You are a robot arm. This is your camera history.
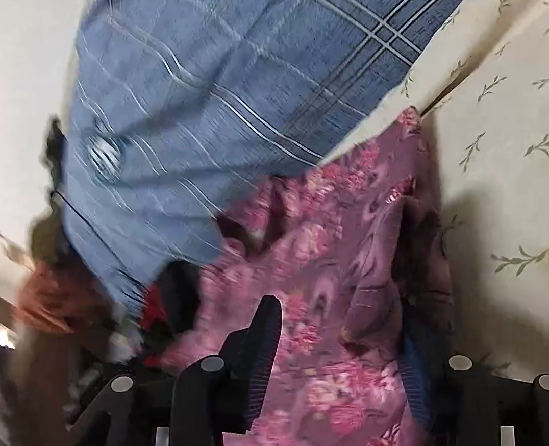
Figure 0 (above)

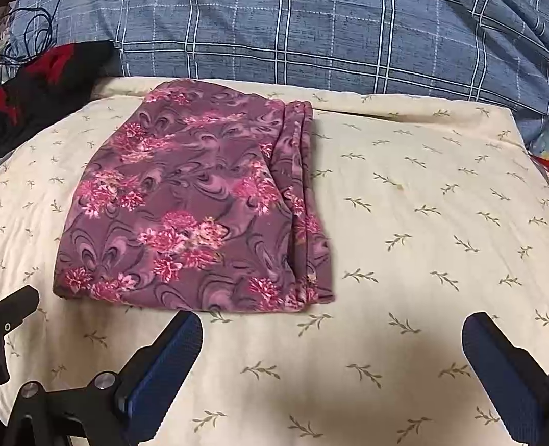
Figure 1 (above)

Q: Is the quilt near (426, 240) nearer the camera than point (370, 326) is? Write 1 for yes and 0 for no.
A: 0
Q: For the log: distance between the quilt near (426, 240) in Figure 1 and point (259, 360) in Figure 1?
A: About 17.2 centimeters
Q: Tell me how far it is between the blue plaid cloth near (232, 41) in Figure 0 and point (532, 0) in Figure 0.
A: About 26.8 centimeters
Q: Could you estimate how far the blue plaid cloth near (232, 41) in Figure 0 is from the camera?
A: About 27.2 centimeters
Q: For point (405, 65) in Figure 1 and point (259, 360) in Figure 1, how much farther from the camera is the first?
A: About 19.1 centimeters
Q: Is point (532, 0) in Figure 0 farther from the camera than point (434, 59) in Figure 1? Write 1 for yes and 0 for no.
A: 0
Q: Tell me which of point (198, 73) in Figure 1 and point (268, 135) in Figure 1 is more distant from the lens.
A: Point (198, 73) in Figure 1
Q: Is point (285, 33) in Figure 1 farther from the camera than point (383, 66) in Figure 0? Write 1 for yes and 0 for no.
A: 1
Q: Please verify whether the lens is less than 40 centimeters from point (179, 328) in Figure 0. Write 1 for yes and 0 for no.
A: 0
